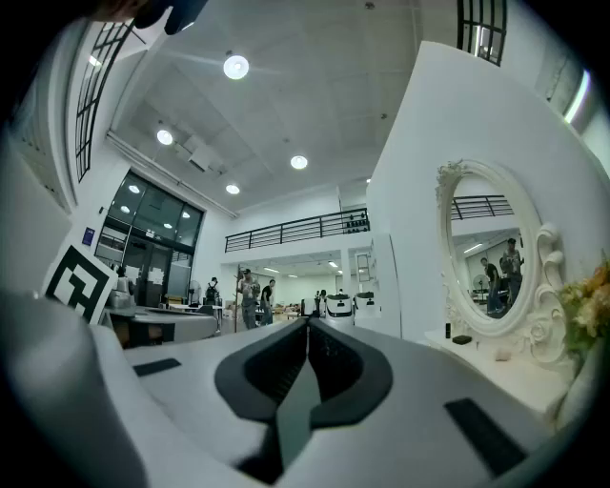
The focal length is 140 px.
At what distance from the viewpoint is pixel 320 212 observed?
4.647 meters

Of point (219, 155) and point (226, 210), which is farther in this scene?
point (226, 210)

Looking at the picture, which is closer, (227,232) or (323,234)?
(323,234)

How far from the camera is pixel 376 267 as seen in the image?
2.044 m

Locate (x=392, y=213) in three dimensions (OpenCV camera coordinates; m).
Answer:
(1.090, -0.417, 1.678)

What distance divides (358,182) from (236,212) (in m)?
5.279

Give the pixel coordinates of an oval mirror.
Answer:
[487,252]

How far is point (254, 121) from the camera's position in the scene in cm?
313.9

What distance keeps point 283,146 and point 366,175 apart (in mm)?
2848

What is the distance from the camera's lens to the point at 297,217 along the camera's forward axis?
4843mm

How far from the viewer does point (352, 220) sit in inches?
165.35

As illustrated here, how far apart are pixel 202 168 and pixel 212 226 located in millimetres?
2455

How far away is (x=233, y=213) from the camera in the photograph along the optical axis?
19.388 feet

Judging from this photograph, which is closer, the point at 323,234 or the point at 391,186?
the point at 391,186

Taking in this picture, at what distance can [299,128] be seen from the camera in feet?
11.326

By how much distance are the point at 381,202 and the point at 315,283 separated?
4.164 metres

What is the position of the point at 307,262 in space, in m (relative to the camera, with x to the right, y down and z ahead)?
(-0.003, 0.569, 4.998)

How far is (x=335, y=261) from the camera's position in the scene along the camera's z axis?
15.856ft
